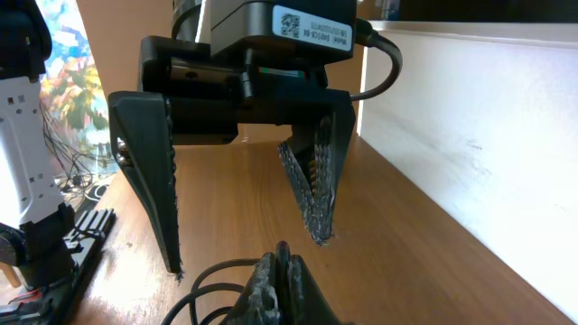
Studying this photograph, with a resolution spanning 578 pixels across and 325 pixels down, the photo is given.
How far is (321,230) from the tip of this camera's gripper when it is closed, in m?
0.082

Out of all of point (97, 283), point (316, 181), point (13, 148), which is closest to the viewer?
point (316, 181)

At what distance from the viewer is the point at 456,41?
59.9 cm

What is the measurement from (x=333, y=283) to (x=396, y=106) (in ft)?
1.805

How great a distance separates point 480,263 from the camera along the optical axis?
0.530 meters

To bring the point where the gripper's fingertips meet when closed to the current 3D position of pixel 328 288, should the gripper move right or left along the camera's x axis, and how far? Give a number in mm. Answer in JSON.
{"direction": "right", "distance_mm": 70}

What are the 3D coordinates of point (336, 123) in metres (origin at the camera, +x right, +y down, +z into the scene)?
(0.029, -0.023, 0.171)

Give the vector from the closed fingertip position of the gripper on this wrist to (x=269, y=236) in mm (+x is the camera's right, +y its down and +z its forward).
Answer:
(-34, 118, 503)

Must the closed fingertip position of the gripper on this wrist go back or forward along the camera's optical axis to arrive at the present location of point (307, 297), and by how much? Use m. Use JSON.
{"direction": "back", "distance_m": 0.030}

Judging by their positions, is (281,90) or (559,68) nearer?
(281,90)

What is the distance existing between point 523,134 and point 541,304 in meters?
0.269

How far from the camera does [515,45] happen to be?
1.569 ft

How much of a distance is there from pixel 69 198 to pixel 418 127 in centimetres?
252.4

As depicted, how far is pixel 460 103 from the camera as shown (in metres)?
0.605

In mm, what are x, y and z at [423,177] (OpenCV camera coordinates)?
(349, 39, 748)

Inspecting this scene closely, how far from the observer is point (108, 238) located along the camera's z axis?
59.5cm

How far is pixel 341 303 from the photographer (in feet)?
1.504

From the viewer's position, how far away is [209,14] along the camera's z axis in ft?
0.516

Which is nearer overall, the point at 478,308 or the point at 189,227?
the point at 478,308

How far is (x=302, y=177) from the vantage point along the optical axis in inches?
7.67

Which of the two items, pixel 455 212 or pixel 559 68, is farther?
pixel 455 212

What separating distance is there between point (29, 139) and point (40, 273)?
0.218 meters

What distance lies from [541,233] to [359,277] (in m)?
0.296

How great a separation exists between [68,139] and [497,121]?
2.840 meters

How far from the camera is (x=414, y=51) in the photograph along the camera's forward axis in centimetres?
73.2

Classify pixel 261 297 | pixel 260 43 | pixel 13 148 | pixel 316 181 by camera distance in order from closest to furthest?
pixel 261 297, pixel 260 43, pixel 316 181, pixel 13 148

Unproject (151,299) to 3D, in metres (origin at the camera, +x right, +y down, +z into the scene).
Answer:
(-0.217, 0.221, 0.467)
